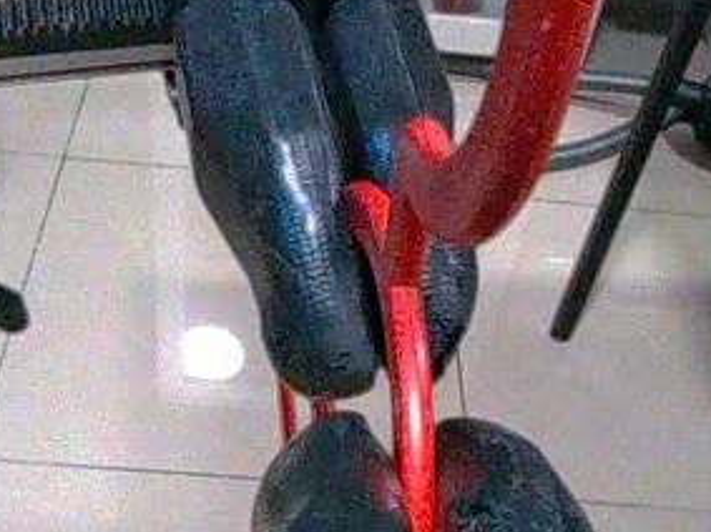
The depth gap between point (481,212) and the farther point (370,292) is 4.7 cm.
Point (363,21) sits 14.8 cm from the camera.
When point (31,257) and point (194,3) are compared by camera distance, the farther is point (31,257).
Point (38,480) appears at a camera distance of 105.3 cm.
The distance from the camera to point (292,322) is 11.3 cm.
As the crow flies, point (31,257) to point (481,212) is 133.0 cm.
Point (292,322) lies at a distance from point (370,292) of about 0.9 cm.
